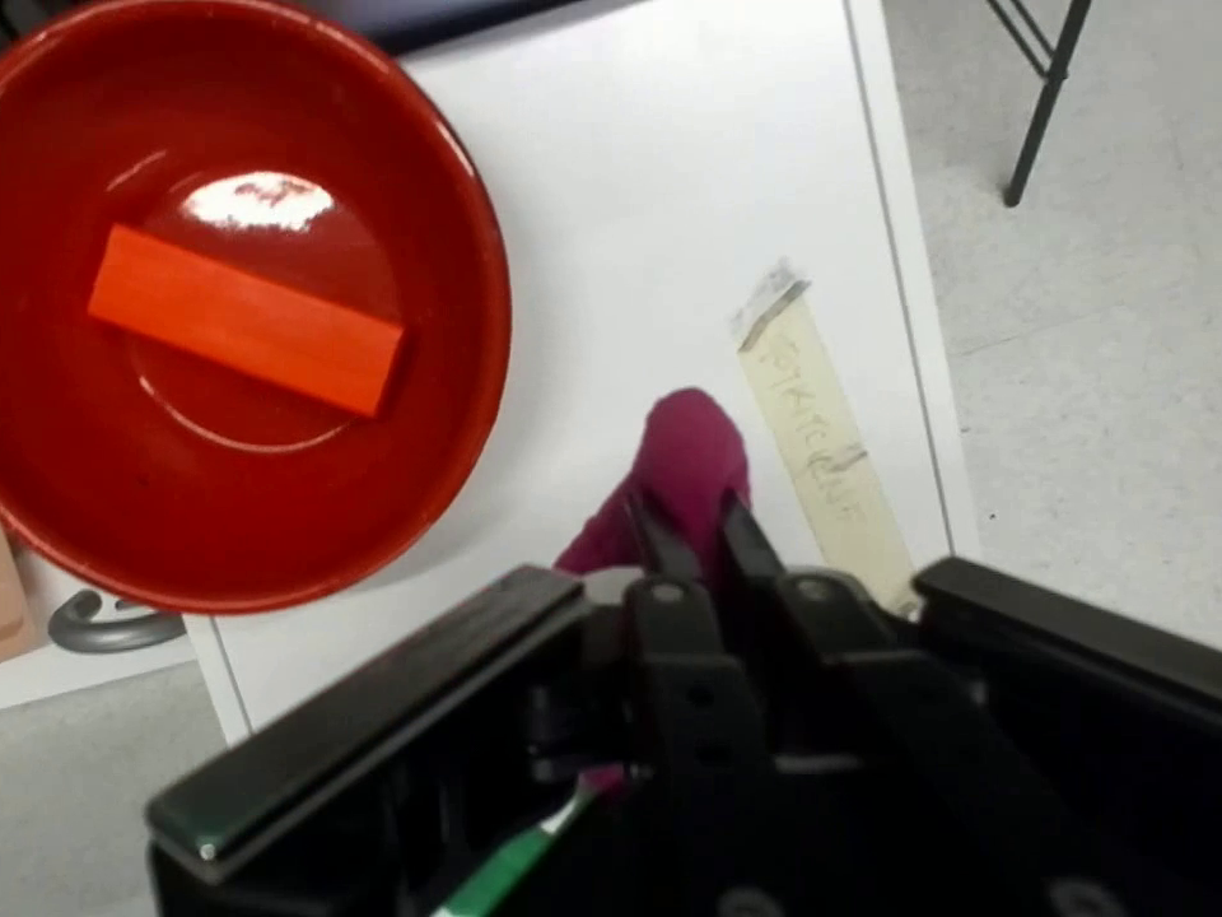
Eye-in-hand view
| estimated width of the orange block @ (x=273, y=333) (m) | 0.03 |
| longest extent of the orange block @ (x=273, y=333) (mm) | 87 |
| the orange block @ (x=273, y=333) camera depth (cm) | 27 |
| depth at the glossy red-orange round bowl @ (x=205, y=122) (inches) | 10 |
